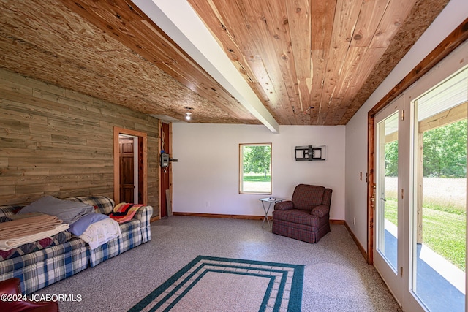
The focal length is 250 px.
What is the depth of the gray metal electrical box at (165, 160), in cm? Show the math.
Opposite edges: (163, 152), (163, 167)
True size: about 36.8 cm
Size in the image = 167 - 152 = 15 px
Depth = focal length * true size / size in the image = 250 * 36.8 / 15 = 613.3 cm
